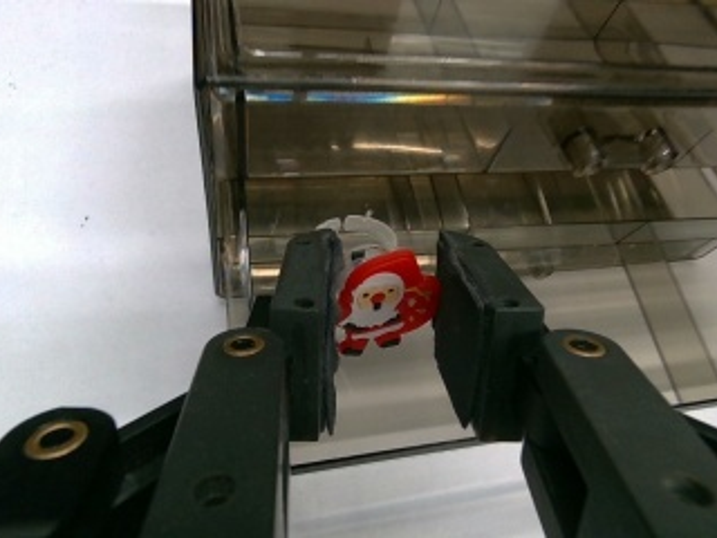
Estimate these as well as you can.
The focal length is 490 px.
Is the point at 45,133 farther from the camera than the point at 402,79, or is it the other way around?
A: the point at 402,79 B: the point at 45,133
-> B
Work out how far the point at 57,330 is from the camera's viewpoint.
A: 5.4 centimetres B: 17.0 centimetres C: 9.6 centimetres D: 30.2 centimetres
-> B
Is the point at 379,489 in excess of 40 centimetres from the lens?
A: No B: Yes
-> A
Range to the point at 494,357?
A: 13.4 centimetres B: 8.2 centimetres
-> B
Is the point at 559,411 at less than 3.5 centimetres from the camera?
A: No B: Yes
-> A
